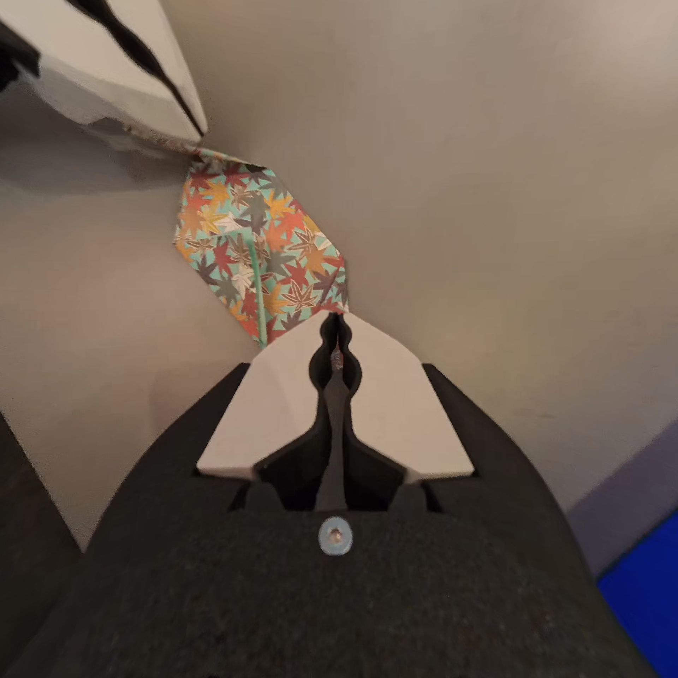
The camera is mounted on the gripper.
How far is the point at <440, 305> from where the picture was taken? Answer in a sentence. The range from the camera to the point at <440, 305> is 15.7 centimetres.
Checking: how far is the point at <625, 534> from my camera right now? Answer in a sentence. The image puts the point at <625, 534> at a depth of 14.1 centimetres.
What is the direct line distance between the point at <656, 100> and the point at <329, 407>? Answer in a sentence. The 3D distance between the point at <656, 100> and the point at <329, 407> comes to 26.3 centimetres.
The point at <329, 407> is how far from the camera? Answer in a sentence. The camera's distance to the point at <329, 407> comes out to 15.1 centimetres.
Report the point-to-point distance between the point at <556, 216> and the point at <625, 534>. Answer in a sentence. From the point at <556, 216> to the point at <625, 534> it is 16.9 centimetres.
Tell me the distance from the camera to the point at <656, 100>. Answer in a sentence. The image puts the point at <656, 100> at a depth of 16.9 centimetres.
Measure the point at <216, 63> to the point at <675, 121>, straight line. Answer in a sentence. The distance separating the point at <216, 63> and the point at <675, 121> is roughly 27.7 centimetres.
